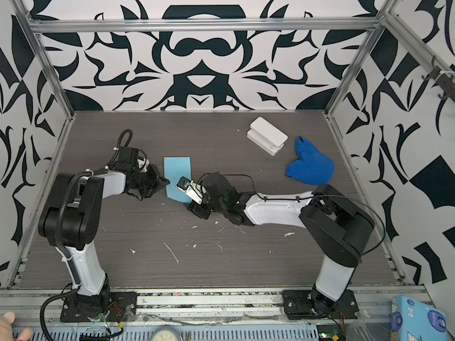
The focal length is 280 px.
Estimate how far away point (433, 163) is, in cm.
75.8
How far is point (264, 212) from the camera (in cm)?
62.4
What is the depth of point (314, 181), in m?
1.015
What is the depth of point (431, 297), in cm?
77.2
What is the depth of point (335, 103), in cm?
123.0
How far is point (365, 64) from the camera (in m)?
1.057
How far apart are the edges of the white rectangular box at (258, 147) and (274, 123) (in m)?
0.112
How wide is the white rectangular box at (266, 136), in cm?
15.7
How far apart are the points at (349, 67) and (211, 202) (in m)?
0.821
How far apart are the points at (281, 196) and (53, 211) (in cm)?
46.6
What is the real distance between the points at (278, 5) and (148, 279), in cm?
96.4
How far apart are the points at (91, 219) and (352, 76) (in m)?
1.109
